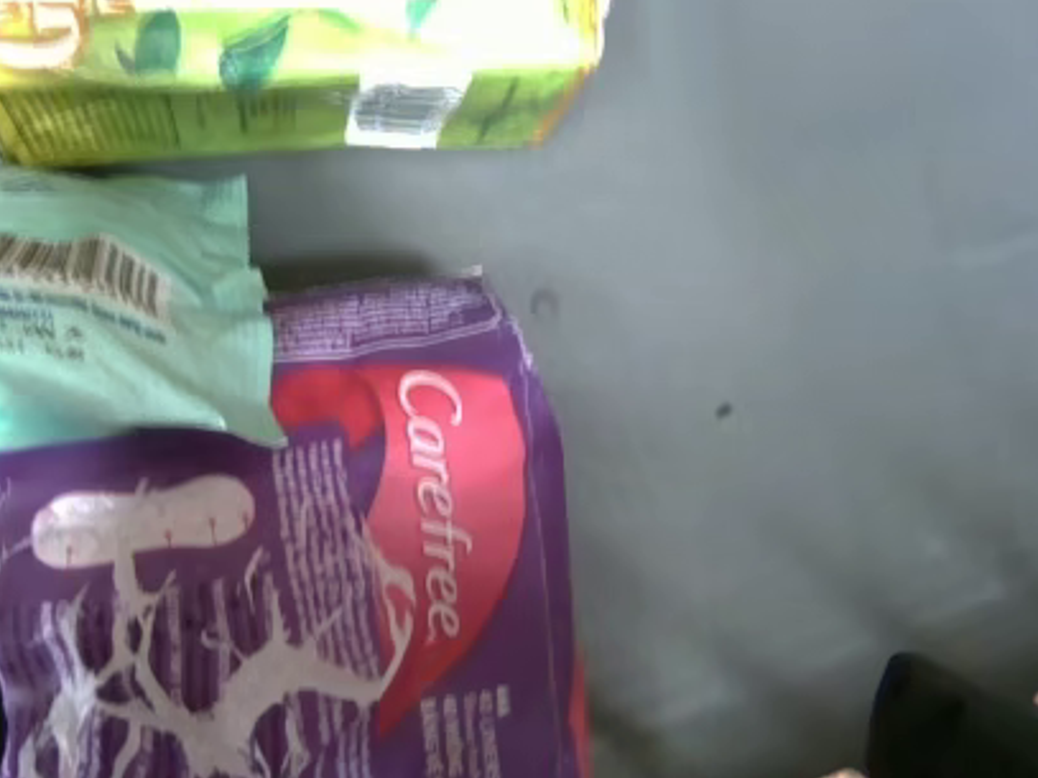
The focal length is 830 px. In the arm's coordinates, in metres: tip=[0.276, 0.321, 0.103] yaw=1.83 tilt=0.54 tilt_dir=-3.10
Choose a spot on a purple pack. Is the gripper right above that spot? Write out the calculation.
Purple pack: pixel (271, 621)
Spot straight below the gripper: (399, 659)
Error right in the image ≈ -0.017 m
Error up in the image ≈ 0.006 m
Image right, in the arm's axes = (cos(yaw), sin(yaw)) = (cos(1.83), sin(1.83)) = (-0.256, 0.967)
Image up, in the arm's axes = (-sin(yaw), cos(yaw)) = (-0.967, -0.256)
Move = error right · image right + error up · image up = -0.017 · (-0.256, 0.967) + 0.006 · (-0.967, -0.256) = (-0.001, -0.018) m
Goal = tip + move = (0.276, 0.321) + (-0.001, -0.018) = (0.275, 0.303) m
Distance to move = √((-0.001)² + (-0.018)²) = 0.018 m
Lined up (within 0.02 m)? 0.018 < 0.02, so yes
